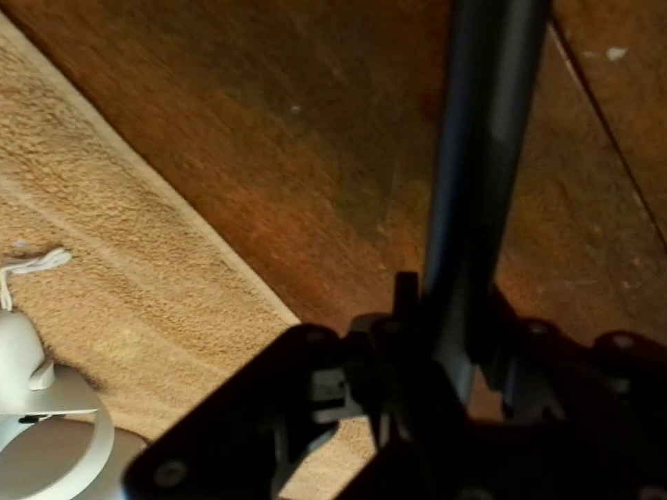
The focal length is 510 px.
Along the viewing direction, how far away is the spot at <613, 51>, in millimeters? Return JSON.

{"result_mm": 152}

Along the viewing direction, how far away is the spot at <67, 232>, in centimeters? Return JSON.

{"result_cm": 25.7}

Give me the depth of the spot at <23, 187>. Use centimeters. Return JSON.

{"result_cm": 23.8}

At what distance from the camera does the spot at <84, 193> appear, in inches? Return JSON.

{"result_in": 9.2}

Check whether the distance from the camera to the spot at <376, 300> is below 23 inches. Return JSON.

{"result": true}

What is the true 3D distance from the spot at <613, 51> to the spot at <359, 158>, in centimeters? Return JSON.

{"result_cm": 9.1}

